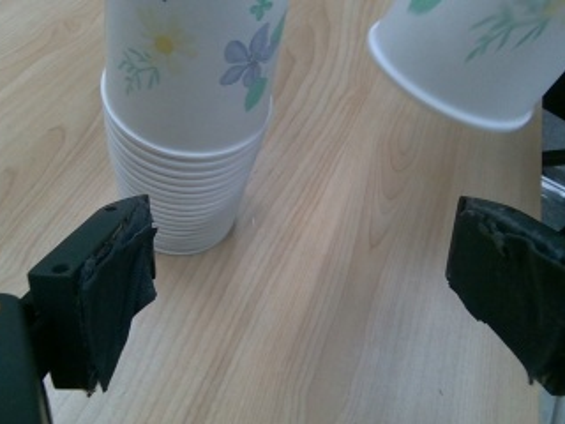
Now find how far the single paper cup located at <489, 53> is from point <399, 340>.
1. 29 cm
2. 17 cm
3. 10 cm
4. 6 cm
2
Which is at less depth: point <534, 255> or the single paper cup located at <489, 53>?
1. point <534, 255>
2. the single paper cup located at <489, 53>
1
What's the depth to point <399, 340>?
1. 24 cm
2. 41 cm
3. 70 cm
1
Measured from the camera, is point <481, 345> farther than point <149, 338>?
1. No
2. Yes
2
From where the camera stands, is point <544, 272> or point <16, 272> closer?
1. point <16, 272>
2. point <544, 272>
2
